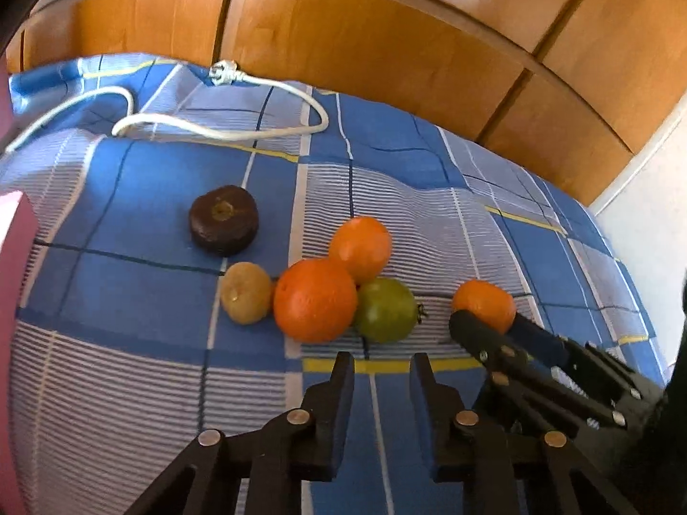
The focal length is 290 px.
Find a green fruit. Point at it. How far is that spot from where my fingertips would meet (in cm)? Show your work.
Where the fingertips would meet: at (379, 360), depth ≈ 13.1 cm
Green fruit: at (386, 312), depth ≈ 13.4 cm
Forward = object depth - fingertip depth = 13.4 - 13.1 = 0.3 cm
Right of the fingertips ≈ 0.3 cm
Down from the fingertips ≈ -2.2 cm
Total distance = √(forward² + right² + down²) = √(0.3² + 0.3² + (-2.2)²) = 2.2 cm
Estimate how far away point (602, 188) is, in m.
0.50
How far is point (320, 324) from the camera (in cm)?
12.2
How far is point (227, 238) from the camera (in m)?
0.13
